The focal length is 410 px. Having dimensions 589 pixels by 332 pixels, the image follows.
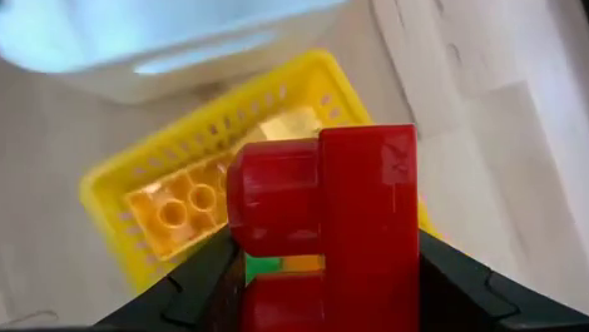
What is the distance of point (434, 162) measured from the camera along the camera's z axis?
0.754 ft

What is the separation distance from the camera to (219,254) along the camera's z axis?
0.083 m

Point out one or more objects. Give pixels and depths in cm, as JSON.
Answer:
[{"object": "small yellow slatted basket", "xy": [112, 187], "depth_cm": 15.5}, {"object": "red plastic building block", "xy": [323, 253], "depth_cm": 8.4}]

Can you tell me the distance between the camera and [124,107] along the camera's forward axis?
0.687ft

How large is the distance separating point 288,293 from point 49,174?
168 mm

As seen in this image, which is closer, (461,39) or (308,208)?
(308,208)

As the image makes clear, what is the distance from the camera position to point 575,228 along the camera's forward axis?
0.783 ft

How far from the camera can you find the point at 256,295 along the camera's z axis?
0.290 ft

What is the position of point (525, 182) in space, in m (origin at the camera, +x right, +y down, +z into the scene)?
(0.133, 0.009, 0.237)

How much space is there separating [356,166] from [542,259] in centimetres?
20.8

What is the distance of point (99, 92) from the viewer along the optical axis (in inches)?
6.89

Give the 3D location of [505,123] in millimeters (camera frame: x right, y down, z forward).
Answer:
(122, -24, 238)

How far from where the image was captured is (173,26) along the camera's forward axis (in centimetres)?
21.0

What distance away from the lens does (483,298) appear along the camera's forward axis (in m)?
0.065

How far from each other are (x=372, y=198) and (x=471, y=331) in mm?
28

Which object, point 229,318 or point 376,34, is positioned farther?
point 376,34

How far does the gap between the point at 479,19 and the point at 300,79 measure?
0.468 ft

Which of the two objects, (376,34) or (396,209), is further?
(376,34)
